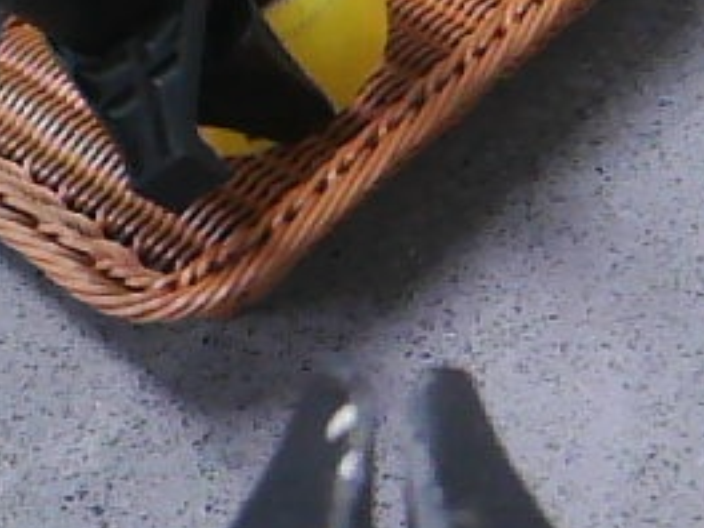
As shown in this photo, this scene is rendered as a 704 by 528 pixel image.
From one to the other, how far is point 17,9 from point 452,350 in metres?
0.177

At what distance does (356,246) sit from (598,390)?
3.90 inches

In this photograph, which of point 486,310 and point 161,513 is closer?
point 161,513

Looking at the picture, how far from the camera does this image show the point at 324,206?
387 millimetres

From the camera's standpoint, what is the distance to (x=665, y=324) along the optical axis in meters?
0.429

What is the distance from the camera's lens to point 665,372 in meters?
0.417

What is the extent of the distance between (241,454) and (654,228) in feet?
0.527

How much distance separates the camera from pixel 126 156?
0.351m

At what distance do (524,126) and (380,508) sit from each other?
401 millimetres

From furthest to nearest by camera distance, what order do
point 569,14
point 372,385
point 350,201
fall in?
point 569,14, point 372,385, point 350,201

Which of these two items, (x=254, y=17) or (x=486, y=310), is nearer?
(x=254, y=17)

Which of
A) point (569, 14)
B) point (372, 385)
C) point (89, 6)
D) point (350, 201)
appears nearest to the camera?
point (89, 6)

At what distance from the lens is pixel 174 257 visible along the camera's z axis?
450 millimetres

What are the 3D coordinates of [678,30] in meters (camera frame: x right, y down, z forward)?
(0.130, -0.093, 0.512)

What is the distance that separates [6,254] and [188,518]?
0.130 meters

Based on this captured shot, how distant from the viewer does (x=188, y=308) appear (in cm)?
37.1

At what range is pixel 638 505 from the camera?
391mm

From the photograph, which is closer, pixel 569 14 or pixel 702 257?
pixel 702 257

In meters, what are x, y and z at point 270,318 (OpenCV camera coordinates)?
(-0.027, 0.018, 0.446)

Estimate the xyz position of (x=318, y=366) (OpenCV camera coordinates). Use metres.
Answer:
(-0.011, 0.033, 0.432)

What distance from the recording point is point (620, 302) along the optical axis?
43.6 cm

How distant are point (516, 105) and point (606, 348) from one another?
0.113m

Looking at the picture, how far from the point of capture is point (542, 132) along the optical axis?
0.485 m
